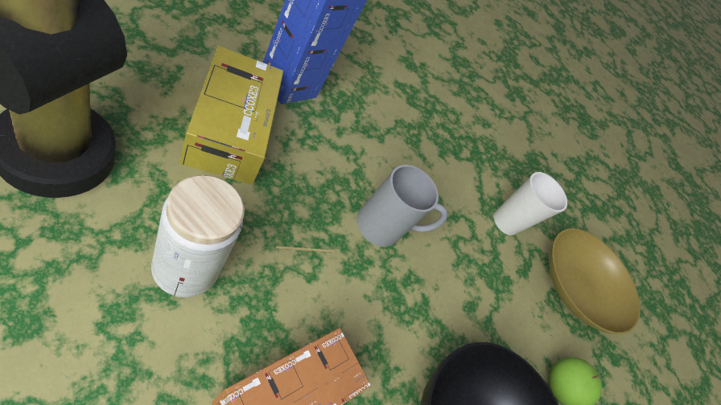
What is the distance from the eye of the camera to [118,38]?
404mm

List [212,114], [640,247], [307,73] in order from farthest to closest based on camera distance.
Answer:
[640,247], [307,73], [212,114]

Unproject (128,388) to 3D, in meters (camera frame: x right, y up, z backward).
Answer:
(-0.219, -0.176, -0.431)

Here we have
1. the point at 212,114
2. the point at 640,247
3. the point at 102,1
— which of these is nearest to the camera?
the point at 102,1

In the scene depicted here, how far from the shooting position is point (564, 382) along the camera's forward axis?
60.9 centimetres

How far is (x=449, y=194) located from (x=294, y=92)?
30.2cm

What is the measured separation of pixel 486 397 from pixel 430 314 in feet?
0.402

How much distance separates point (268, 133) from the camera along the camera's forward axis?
1.908ft

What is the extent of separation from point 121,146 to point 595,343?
75.2 cm

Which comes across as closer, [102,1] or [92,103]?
[102,1]

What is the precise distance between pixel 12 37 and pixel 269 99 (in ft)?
1.009

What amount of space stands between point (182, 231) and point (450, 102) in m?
0.655

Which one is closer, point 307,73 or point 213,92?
point 213,92

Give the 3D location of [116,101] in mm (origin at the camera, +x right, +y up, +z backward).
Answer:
(-312, 129, -584)

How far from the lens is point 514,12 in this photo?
1.271 m

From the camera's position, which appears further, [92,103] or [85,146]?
[92,103]

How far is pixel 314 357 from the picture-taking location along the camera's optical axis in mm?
450

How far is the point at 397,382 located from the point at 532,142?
24.49 inches

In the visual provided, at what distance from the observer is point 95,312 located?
0.452m

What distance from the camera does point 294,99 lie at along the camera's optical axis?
713mm

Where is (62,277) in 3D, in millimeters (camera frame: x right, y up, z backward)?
(-297, -75, -455)

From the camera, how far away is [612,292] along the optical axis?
2.605 feet

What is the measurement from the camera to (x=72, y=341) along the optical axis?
1.414ft
